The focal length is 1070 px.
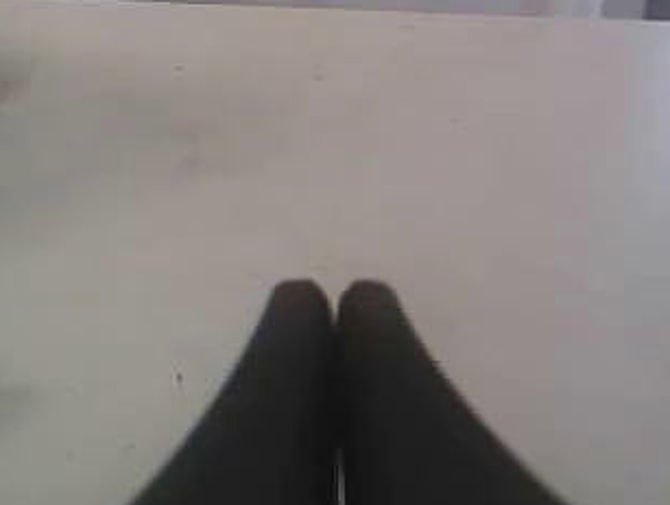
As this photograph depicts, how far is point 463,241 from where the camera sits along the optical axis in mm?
503

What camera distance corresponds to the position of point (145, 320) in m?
0.445

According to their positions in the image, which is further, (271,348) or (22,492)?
(22,492)

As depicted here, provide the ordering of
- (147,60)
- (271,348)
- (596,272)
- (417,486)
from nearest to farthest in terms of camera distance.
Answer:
1. (417,486)
2. (271,348)
3. (596,272)
4. (147,60)

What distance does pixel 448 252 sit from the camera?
49.5cm

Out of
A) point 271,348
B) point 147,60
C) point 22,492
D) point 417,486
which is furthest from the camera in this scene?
point 147,60

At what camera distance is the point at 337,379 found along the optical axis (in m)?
0.098

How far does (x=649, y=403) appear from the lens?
0.419 meters

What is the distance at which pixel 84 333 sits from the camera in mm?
434

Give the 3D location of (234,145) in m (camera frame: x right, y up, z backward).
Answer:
(-0.053, 0.057, -0.569)

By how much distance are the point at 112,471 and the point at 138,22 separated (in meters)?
0.398

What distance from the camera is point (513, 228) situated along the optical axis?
515 mm

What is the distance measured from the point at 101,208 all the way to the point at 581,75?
318 mm

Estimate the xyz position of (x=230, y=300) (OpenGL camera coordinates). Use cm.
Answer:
(-4.4, -2.0, -45.7)

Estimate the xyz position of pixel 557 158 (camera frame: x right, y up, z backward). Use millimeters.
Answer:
(118, 50, -574)

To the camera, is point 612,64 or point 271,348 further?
point 612,64

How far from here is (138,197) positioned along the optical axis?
0.521 meters

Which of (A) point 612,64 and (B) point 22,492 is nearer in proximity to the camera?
(B) point 22,492

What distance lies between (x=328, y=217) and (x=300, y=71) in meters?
0.167

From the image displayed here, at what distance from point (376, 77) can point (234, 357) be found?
0.270 metres

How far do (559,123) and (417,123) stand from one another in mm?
81

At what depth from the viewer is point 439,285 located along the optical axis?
47.4cm

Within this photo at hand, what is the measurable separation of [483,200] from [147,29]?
28.1 centimetres
